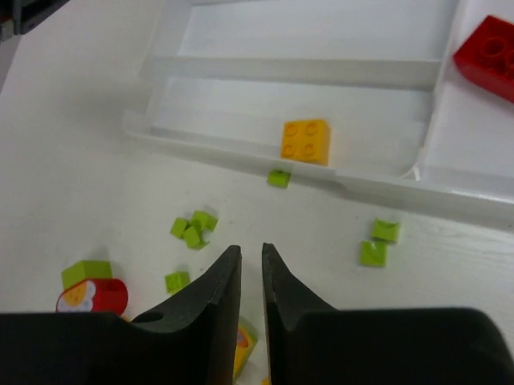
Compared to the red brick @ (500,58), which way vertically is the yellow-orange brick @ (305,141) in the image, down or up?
down
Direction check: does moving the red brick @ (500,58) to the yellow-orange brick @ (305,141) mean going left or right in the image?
left
